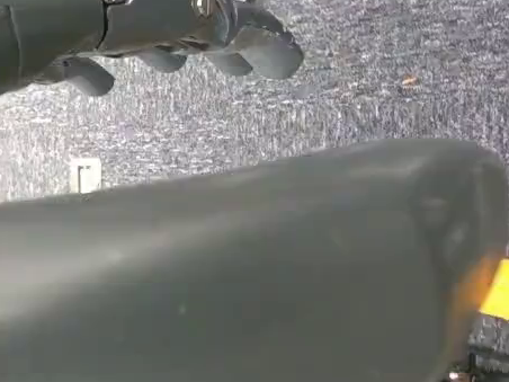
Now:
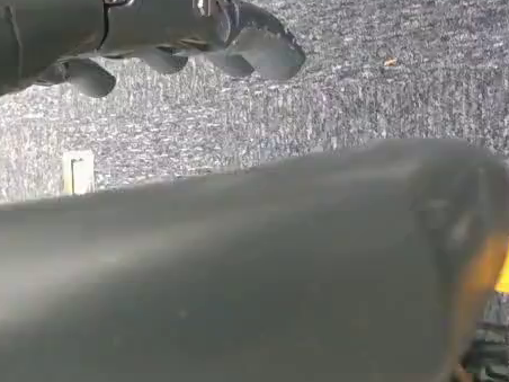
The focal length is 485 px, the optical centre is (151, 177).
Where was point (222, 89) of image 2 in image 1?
[234, 102]
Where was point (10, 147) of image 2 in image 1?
[17, 150]
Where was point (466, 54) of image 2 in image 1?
[489, 76]
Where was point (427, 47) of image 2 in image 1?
[448, 67]
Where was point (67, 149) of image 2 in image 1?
[74, 155]
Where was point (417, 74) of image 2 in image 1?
[436, 95]
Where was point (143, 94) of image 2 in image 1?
[153, 103]
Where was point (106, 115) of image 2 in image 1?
[115, 123]
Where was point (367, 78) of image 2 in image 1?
[384, 96]
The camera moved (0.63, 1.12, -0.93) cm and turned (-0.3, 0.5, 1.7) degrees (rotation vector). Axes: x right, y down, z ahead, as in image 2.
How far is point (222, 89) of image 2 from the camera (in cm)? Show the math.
Match in image 1: (234, 102)
Lens distortion: small
Corrected for the turn = (234, 102) rotated by (0.3, -0.5, -1.7) degrees = (227, 97)
Shift in y = 97 - 89 = 8 px, too small to triangulate
Estimated depth ≈ 61.6 cm
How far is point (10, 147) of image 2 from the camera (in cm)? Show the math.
Match in image 1: (17, 150)
Lens distortion: small
Corrected for the turn = (17, 150) rotated by (0.3, -0.5, -1.7) degrees = (12, 151)
Shift in y = 151 - 147 = 4 px, too small to triangulate
Estimated depth ≈ 98.1 cm
